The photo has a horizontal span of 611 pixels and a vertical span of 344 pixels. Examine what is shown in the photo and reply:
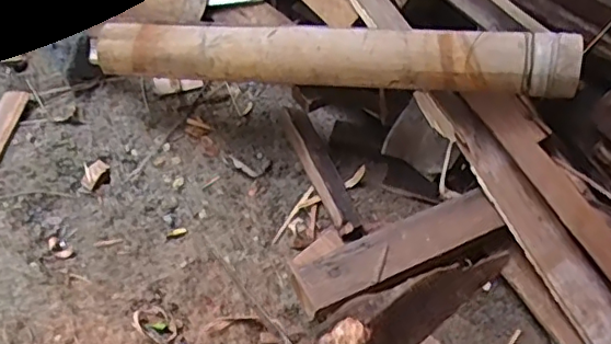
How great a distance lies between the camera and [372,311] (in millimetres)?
513

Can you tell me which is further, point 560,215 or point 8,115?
point 8,115

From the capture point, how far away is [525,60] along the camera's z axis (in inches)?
24.05

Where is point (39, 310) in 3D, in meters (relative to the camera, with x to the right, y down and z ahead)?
(-0.287, 0.150, 0.665)

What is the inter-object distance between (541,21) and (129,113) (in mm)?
513

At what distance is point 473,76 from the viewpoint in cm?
62.5

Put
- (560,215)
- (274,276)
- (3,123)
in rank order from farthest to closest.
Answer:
1. (3,123)
2. (274,276)
3. (560,215)

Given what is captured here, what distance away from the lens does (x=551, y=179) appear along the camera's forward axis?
63.9 centimetres

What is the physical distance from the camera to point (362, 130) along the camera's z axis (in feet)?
2.638

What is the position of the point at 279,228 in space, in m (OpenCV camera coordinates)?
(-0.031, 0.068, 0.738)

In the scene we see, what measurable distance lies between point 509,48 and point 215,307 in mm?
418

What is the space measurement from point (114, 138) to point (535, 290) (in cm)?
53.9

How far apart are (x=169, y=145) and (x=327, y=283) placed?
0.297 metres

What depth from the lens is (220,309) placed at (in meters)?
0.691

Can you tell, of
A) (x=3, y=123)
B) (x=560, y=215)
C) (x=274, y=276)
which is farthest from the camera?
(x=3, y=123)

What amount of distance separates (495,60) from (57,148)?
534 mm

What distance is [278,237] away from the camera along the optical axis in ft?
2.405

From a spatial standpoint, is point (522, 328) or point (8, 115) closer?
point (522, 328)

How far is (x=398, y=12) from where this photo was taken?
29.54 inches

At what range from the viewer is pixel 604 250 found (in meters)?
0.621

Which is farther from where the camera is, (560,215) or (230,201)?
(230,201)

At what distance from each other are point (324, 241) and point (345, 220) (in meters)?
0.044

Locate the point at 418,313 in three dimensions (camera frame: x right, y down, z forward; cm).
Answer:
(9.7, 12.2, 52.9)
